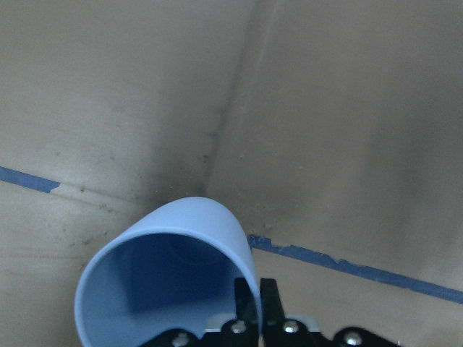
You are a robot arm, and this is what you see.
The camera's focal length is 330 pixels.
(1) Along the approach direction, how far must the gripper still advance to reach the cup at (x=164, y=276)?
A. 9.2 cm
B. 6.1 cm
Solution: B. 6.1 cm
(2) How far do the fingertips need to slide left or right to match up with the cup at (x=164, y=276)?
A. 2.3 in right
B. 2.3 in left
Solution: B. 2.3 in left
